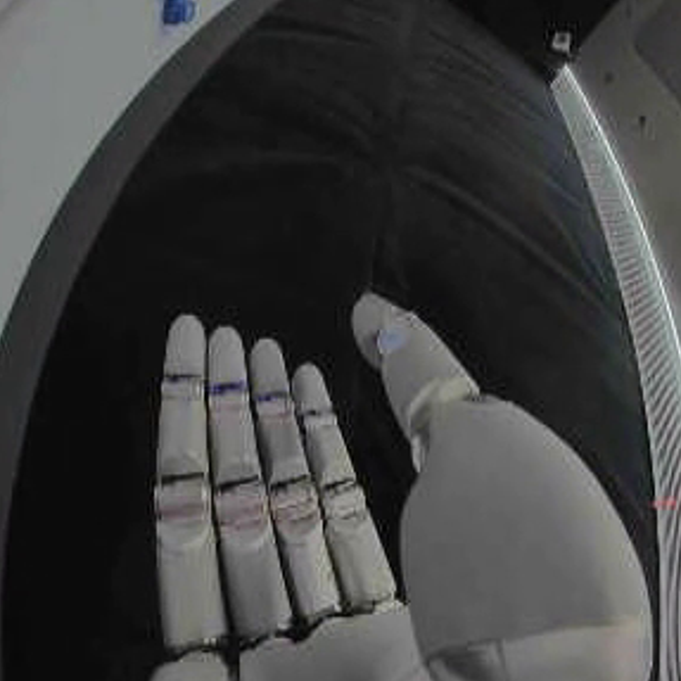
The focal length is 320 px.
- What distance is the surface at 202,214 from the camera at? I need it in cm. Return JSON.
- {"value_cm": 72.7}
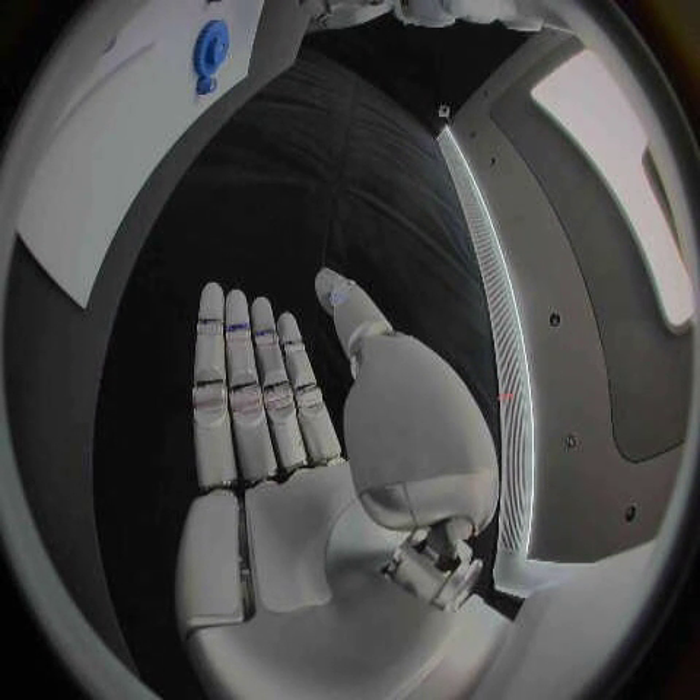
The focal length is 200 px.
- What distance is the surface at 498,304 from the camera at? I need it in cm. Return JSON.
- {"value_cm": 111.7}
